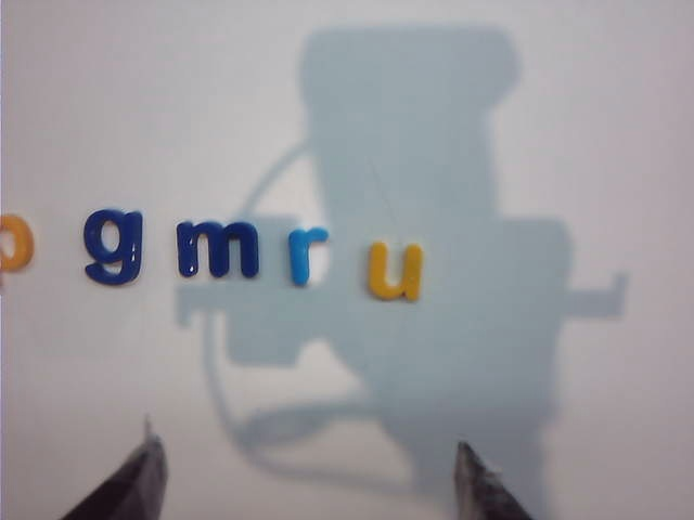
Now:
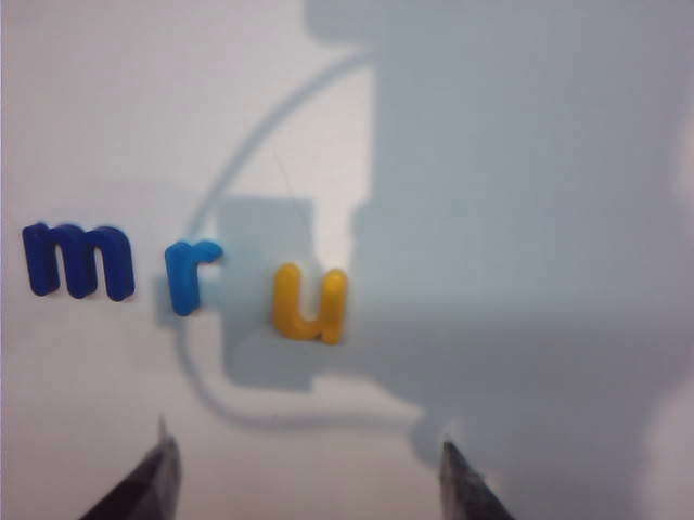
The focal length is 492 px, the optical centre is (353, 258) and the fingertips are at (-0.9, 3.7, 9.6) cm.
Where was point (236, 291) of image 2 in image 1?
[337, 265]
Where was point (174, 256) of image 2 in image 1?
[294, 240]
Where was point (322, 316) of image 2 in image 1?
[405, 279]
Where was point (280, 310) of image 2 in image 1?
[372, 276]
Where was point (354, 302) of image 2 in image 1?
[428, 269]
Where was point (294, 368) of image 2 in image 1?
[383, 320]
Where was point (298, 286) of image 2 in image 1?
[385, 258]
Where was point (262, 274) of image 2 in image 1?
[358, 250]
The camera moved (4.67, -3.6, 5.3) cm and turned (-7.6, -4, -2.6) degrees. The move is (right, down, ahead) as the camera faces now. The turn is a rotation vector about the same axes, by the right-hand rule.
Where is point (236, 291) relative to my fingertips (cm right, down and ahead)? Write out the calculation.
In image 1: (337, 265)
Lens distortion: small
With the camera's turn undone = (337, 265) rotated by (7.6, 4, 2.6) degrees = (373, 199)
Disparity in x = 373 - 236 = 137 px
Pixels from centre = 373 - 353 = 20 px
Depth = (focal length * move right - pixels from centre * move ahead) / disparity = (492 * 4.67 - 20 * 5.3) / 137 = (2297.64 - 106) / 137 = 2191.64 / 137 = 16.0 cm
Right of the camera = (x - centre x) * depth / focal length = (236 - 353) * 16.0 / 492 = -3.8 cm
Down from the camera = (y - centre y) * depth / focal length = (291 - 258) * 16.0 / 492 = 1.1 cm
From the fingertips = (right, down, depth) - fingertips = (-3.8, 1.1, 16.0) - (-0.9, 3.7, 9.6) = (-2.9, -2.6, 6.4) cm
Is that point where the fingertips would close? no
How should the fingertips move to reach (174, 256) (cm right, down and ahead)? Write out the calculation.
In image 1: (294, 240)
Lens distortion: small
With the camera's turn undone = (294, 240) rotated by (7.6, 4, 2.6) degrees = (330, 172)
Disparity in x = 330 - 174 = 156 px
Pixels from centre = 330 - 353 = -23 px
Depth = (focal length * move right - pixels from centre * move ahead) / disparity = (492 * 4.67 - (-23) * 5.3) / 156 = (2297.64 - (-121.9)) / 156 = 2419.54 / 156 = 15.5 cm
Right of the camera = (x - centre x) * depth / focal length = (174 - 353) * 15.5 / 492 = -5.6 cm
Down from the camera = (y - centre y) * depth / focal length = (256 - 258) * 15.5 / 492 = -0.1 cm
From the fingertips = (right, down, depth) - fingertips = (-5.6, -0.1, 15.5) - (-0.9, 3.7, 9.6) = (-4.7, -3.8, 5.9) cm
Is that point where the fingertips would close? no
